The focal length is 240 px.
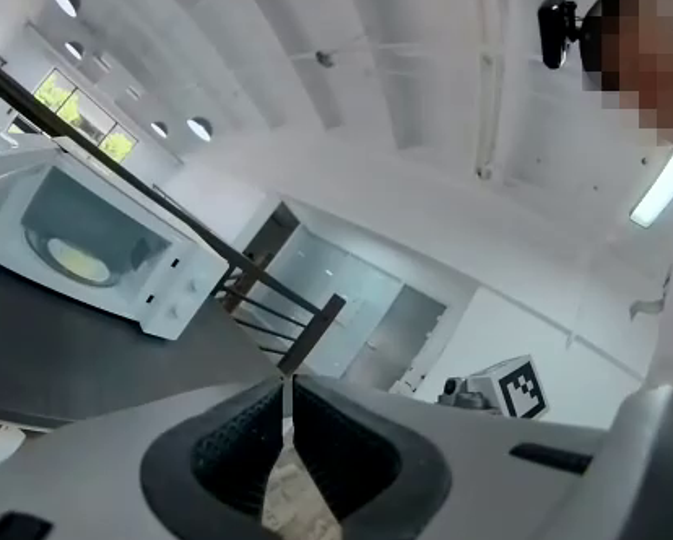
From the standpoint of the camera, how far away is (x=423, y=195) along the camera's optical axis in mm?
3164

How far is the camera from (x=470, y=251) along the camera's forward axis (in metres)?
2.703

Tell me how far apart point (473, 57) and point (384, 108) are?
57.06 inches

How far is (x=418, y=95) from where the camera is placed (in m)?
2.664

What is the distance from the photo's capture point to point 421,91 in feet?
8.524

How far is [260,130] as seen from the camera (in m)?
4.905

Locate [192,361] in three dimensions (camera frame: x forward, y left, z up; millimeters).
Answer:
(553, 365, -246)

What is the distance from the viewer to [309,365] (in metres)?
4.795

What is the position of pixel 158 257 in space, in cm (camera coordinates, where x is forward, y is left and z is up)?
(46.4, 39.7, 2.4)

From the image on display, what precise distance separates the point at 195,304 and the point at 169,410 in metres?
0.568

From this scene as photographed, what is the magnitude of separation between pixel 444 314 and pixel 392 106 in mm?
3447

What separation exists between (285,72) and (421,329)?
4990 millimetres

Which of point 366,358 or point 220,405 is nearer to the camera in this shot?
point 220,405

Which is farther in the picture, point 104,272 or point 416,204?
point 416,204

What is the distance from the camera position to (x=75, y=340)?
0.921 ft

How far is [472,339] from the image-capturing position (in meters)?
2.427

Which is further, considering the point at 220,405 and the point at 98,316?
the point at 98,316

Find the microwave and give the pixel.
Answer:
(67, 241)
